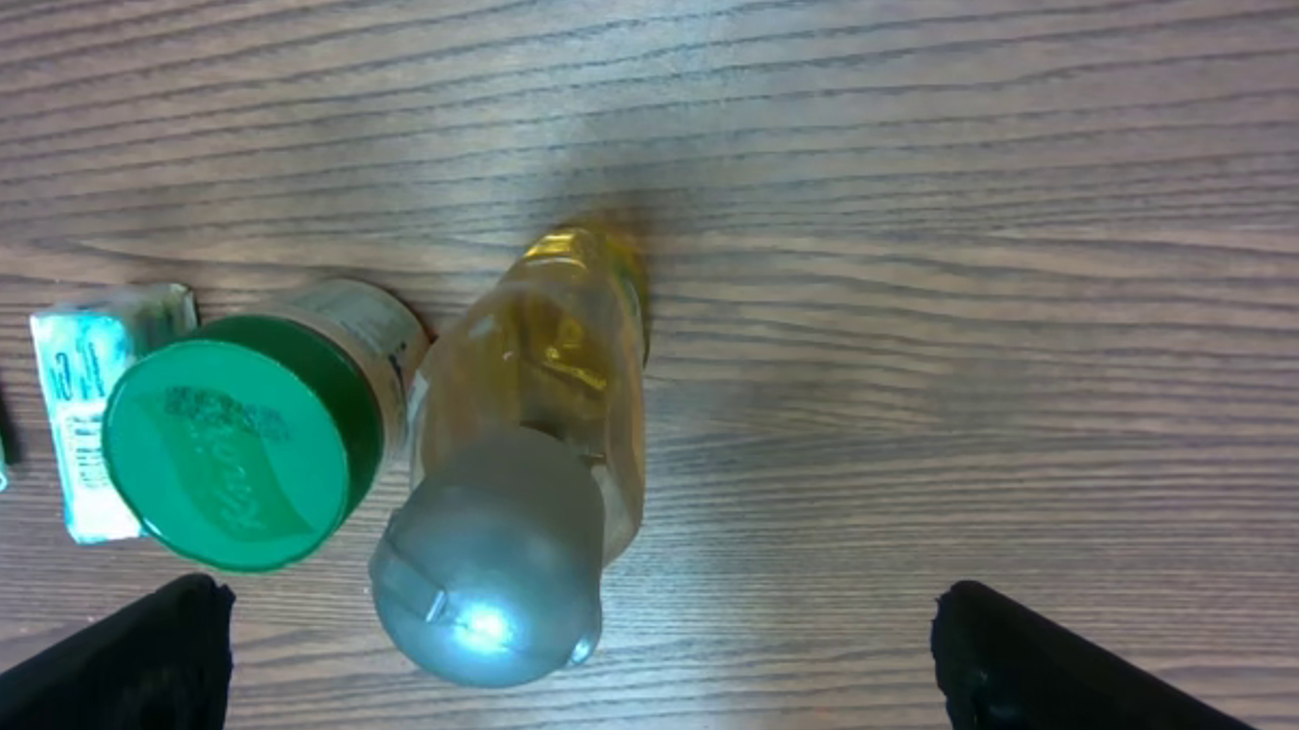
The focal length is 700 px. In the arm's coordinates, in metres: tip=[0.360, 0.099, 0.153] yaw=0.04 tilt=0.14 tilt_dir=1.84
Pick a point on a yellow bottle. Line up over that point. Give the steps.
Yellow bottle: pixel (533, 447)
Going straight down, the gripper lands at: (598, 613)
Gap right in the picture ≈ -0.010 m
Gap up in the picture ≈ 0.017 m
Picture right, in the arm's axes = (cos(yaw), sin(yaw)) = (cos(0.04), sin(0.04)) = (0.999, 0.040)
Picture up, in the arm's axes = (-sin(yaw), cos(yaw)) = (-0.040, 0.999)
Move = gap right × picture right + gap up × picture up = -0.010 × (0.999, 0.040) + 0.017 × (-0.040, 0.999) = (-0.011, 0.017) m
Goal = tip + move = (0.360, 0.099) + (-0.011, 0.017) = (0.349, 0.116) m
Distance to move = √((-0.011)² + 0.017²) = 0.02025 m
Lined up already (within 0.02 m)? 0.02025 ≥ 0.02, so no
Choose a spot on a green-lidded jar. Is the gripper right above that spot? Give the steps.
Green-lidded jar: pixel (241, 447)
Going straight down, the gripper lands at: (598, 613)
Gap right in the picture ≈ -0.094 m
Gap up in the picture ≈ -0.012 m (measured parallel to the ground, though from here the point appears above the landing spot)
Picture right, in the arm's axes = (cos(yaw), sin(yaw)) = (cos(0.04), sin(0.04)) = (0.999, 0.040)
Picture up, in the arm's axes = (-sin(yaw), cos(yaw)) = (-0.040, 0.999)
Move = gap right × picture right + gap up × picture up = -0.094 × (0.999, 0.040) + (-0.012) × (-0.040, 0.999) = (-0.093, -0.016) m
Goal = tip + move = (0.360, 0.099) + (-0.093, -0.016) = (0.267, 0.083) m
Distance to move = √((-0.093)² + (-0.016)²) = 0.094 m
Lined up (within 0.02 m)? 0.094 ≥ 0.02, so no
